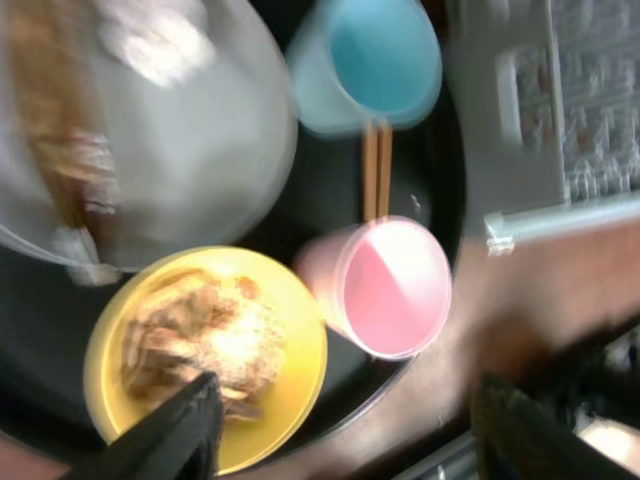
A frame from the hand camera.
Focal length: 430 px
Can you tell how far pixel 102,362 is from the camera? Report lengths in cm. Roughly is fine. 21 cm.
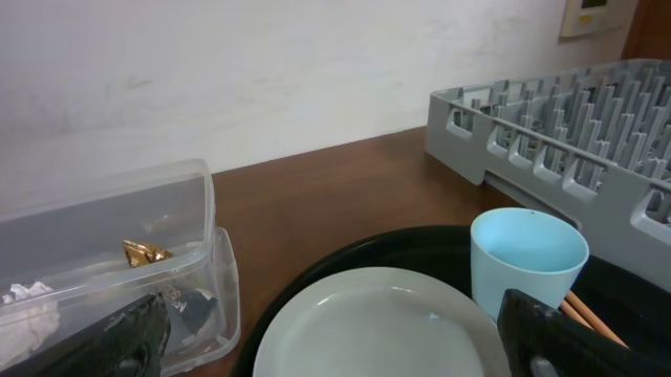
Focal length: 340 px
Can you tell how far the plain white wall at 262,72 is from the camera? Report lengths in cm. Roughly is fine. 57 cm.
